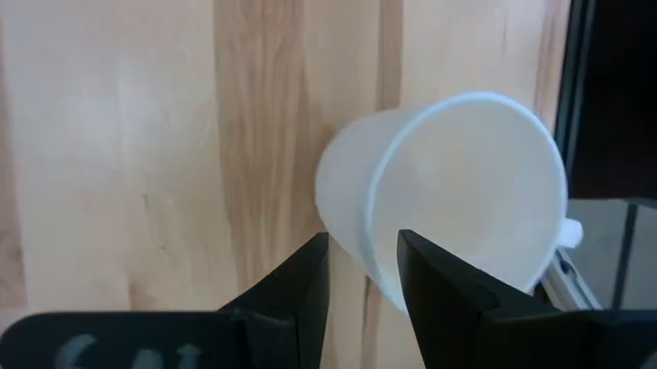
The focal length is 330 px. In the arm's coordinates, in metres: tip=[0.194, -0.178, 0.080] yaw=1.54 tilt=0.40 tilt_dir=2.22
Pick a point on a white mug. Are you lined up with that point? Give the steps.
White mug: pixel (397, 185)
Going straight down, the gripper lands at: (301, 206)
Offset right in the picture ≈ 0.059 m
Offset up in the picture ≈ 0.012 m
Picture right, in the arm's axes = (cos(yaw), sin(yaw)) = (cos(1.54), sin(1.54)) = (0.031, 1.000)
Picture up, in the arm's axes = (-sin(yaw), cos(yaw)) = (-1.000, 0.031)
Move = offset right × picture right + offset up × picture up = 0.059 × (0.031, 1.000) + 0.012 × (-1.000, 0.031) = (-0.010, 0.059) m
Target = tip + move = (0.194, -0.178) + (-0.010, 0.059) = (0.184, -0.119) m
Distance to move = √((-0.010)² + 0.059²) = 0.060 m
Lined up (within 0.02 m)? 0.060 ≥ 0.02, so no
